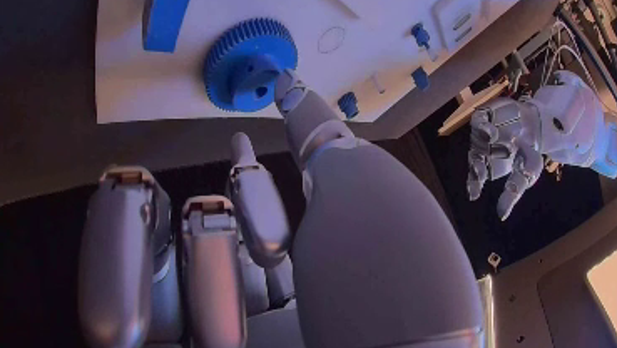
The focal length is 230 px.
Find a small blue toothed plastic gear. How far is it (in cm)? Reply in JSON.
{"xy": [249, 64], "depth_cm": 11.2}
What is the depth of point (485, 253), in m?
2.23
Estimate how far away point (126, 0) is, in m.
0.06
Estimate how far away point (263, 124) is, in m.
0.22
